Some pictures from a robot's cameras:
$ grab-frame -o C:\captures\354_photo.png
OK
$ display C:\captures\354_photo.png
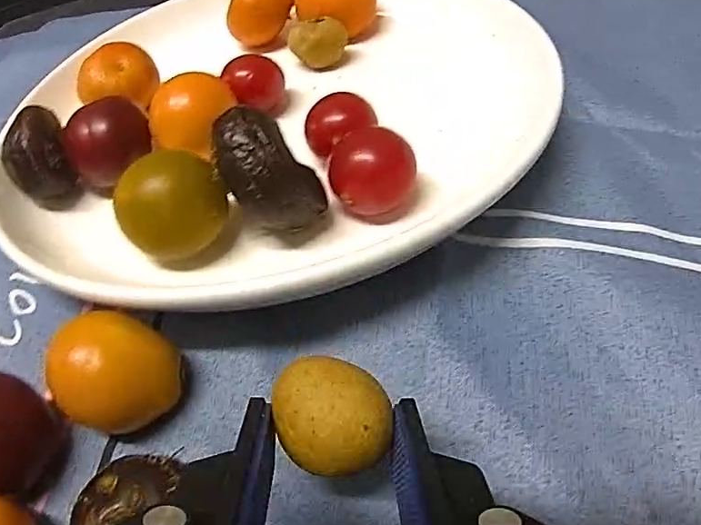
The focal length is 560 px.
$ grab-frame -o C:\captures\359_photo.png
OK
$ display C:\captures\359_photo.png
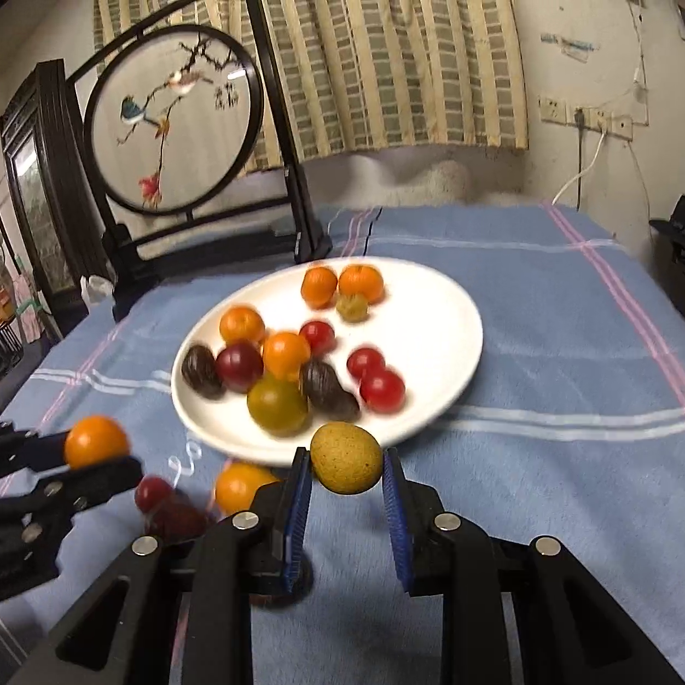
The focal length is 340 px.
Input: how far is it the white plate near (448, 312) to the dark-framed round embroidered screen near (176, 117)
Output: It's about 431 mm.
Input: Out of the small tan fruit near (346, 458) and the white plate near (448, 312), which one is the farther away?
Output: The white plate lies farther out.
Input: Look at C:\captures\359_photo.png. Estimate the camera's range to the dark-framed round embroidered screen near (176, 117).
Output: 312 mm or so.
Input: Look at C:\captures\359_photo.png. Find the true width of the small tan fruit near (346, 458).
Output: roughly 25 mm
